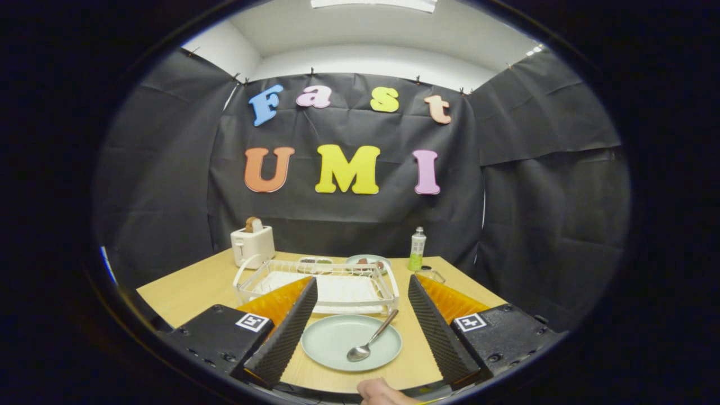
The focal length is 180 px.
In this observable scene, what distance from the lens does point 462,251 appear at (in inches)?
40.34

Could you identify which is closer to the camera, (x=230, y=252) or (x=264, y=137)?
(x=230, y=252)

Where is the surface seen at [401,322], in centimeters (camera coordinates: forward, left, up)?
(35.9, -9.1, -33.0)

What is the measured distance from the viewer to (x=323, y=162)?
959mm

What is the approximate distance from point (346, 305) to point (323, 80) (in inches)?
56.23

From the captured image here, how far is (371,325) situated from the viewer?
0.330 m

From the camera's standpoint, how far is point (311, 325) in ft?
0.955

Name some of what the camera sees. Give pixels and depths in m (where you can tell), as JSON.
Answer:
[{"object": "dish rack", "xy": [320, 284]}, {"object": "spoon", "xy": [371, 338], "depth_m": 0.277}, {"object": "plate", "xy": [338, 337], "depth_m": 0.280}, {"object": "desk", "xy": [185, 293]}]

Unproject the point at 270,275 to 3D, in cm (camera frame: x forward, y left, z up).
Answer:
(52.8, 33.0, -27.6)

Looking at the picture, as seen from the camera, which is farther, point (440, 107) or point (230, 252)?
point (440, 107)

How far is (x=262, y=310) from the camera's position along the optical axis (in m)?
0.076

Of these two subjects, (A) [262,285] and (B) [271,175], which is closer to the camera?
(A) [262,285]

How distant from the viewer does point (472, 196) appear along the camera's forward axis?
102.8 cm

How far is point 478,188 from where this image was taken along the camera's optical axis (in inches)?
40.59

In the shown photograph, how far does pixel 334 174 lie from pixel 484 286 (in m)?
1.244

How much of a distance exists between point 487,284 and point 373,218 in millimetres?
904

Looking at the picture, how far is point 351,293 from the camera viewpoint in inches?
19.36

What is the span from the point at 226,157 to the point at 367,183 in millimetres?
922
